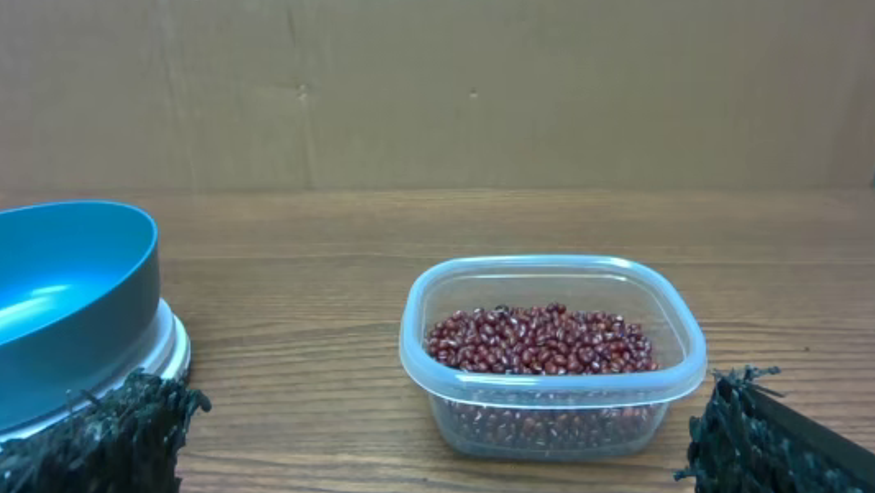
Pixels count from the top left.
Prompt: The gripper tips — how far from the bowl at (43, 270) (centimeters)?
Response: 39.1

